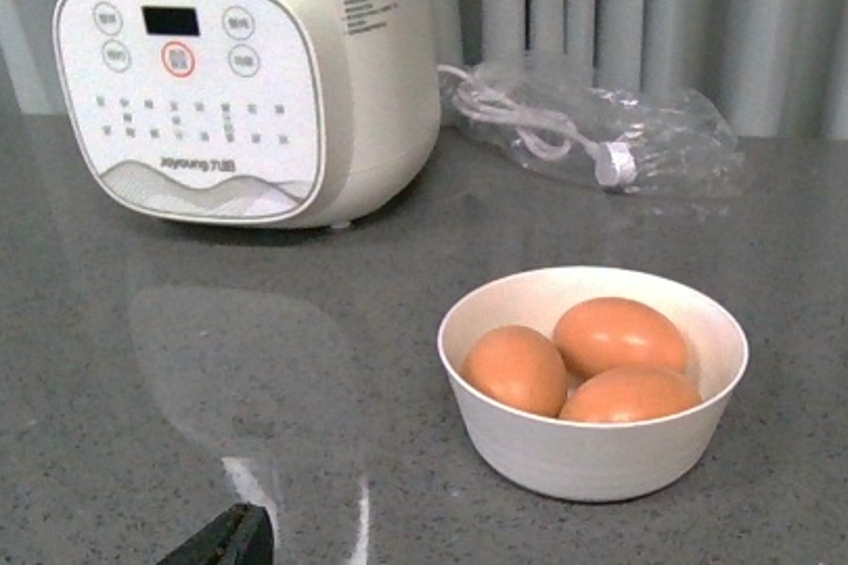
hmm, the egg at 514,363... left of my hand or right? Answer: To line up with the egg at 514,363, the gripper must shift left.
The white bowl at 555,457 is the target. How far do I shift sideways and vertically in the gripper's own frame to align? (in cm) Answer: To center the white bowl at 555,457 on the tool axis, the gripper moves 0.1 cm to the right and 11.1 cm down.
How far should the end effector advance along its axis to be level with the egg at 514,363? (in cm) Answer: The gripper's remaining advance to be level with the egg at 514,363 is 19.3 cm.
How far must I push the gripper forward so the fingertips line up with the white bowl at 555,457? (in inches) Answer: The fingertips would draw level with the white bowl at 555,457 after a forward move of 6.1 in.
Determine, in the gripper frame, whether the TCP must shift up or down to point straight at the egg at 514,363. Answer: In the gripper's own frame, pointing straight at the egg at 514,363 requires the gripper to move down.
